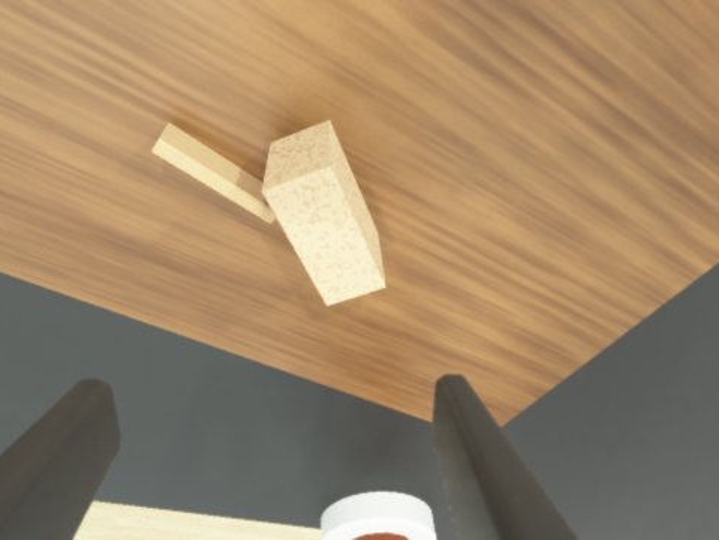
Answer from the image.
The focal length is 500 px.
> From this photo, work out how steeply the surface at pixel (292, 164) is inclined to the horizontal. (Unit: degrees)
approximately 90°
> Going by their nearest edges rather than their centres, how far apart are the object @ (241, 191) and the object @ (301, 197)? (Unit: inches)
approximately 0.2 inches
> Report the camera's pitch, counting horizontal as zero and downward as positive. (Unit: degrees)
approximately 51°
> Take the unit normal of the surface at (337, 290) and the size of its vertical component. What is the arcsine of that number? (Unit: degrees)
approximately 90°
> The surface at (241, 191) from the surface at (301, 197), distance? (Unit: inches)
approximately 1.4 inches
